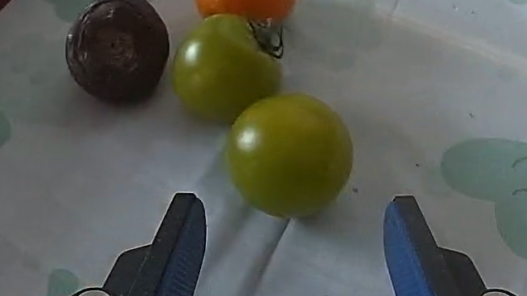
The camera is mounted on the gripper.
To bring the wrinkled dark avocado at <116, 49> over to the green tomato at <287, 148>, does the robot need to move it down or up in the image?
A. up
B. down
B
Someone wants to drag the wrinkled dark avocado at <116, 49> to the green tomato at <287, 148>. Do they drag it right or left in the picture?
A. right
B. left
A
Hey, can you tell me if the green tomato at <287, 148> is narrower than 0.055 m?
A. No
B. Yes
B
